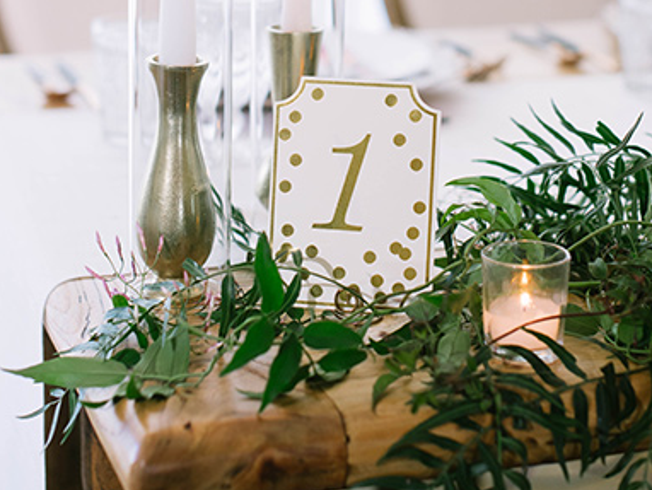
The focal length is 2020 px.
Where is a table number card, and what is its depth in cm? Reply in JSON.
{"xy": [355, 188], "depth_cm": 137.1}
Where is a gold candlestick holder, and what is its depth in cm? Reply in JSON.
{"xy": [176, 178], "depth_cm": 140.3}
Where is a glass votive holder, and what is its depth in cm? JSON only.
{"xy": [524, 294], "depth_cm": 125.4}
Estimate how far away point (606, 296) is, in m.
1.322
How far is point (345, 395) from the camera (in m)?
1.229
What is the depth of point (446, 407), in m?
1.202
